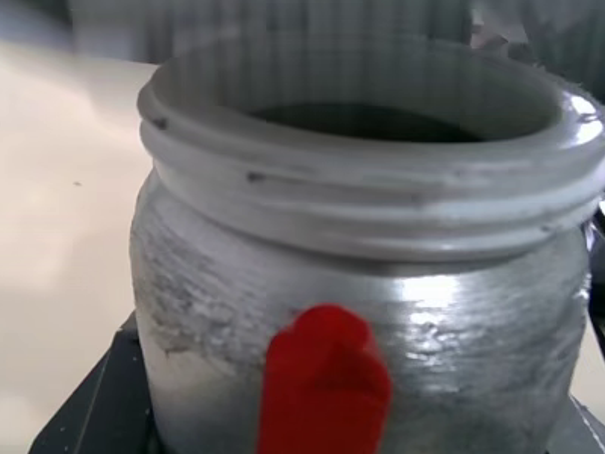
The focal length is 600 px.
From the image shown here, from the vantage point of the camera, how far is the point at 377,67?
70 millimetres

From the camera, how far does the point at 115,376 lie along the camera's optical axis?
0.069 meters

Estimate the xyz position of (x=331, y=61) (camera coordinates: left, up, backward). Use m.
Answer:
(-0.003, 0.019, -0.070)

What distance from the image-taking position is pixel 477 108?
6.8 centimetres

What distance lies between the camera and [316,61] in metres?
0.069

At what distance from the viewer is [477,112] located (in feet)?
0.224

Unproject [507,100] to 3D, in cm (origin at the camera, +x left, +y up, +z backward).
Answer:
(-2.2, 1.3, -6.6)

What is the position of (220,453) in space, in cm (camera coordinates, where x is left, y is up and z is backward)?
(0.8, -2.2, -5.6)

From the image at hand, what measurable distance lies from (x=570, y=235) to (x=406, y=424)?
0.025 metres

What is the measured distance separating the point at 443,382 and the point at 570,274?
17 mm

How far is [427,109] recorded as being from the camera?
7.0 centimetres

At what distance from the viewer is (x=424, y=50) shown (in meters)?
0.069

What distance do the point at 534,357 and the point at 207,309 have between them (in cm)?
3.1

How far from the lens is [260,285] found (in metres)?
0.053

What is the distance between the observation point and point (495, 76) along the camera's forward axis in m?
0.066

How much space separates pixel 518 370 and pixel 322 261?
2.1 centimetres
